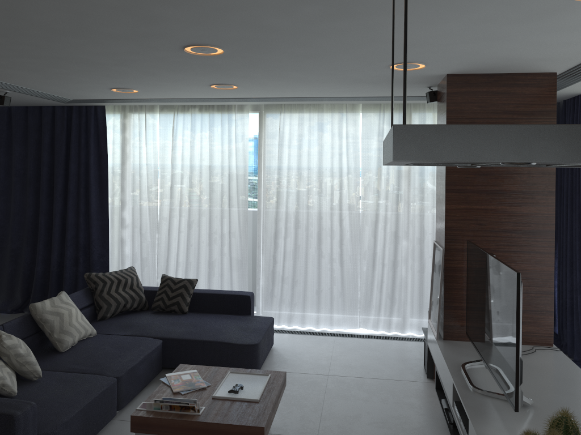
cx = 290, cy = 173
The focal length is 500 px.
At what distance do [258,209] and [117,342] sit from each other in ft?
7.34

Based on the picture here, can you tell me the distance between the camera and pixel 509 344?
2.64 meters

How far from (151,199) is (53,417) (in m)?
3.28

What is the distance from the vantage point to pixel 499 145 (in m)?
0.78

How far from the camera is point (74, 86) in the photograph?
464 centimetres

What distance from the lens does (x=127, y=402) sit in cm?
372

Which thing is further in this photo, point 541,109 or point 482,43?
point 541,109

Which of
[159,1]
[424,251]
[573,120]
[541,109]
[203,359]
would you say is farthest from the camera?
[424,251]

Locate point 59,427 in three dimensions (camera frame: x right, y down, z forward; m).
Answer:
(-1.33, 1.47, 2.90)

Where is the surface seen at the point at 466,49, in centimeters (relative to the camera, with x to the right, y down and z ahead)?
(108, -76, 309)

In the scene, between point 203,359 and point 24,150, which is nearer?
point 203,359

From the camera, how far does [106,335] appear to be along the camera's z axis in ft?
14.7

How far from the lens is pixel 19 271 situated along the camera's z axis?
6206 millimetres

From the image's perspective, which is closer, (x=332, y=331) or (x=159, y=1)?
(x=159, y=1)

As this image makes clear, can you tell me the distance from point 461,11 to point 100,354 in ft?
11.7

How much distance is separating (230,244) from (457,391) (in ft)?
11.0

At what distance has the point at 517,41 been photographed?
2889 millimetres

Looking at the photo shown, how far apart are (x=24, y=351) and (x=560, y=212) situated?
16.4 ft

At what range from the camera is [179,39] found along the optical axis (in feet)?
9.68

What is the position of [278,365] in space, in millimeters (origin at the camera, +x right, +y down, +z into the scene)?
(-107, 1773, 4603)

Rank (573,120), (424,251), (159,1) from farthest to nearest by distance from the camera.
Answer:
(424,251) → (573,120) → (159,1)

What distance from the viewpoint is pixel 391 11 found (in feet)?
7.82

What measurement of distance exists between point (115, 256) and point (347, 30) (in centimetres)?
456
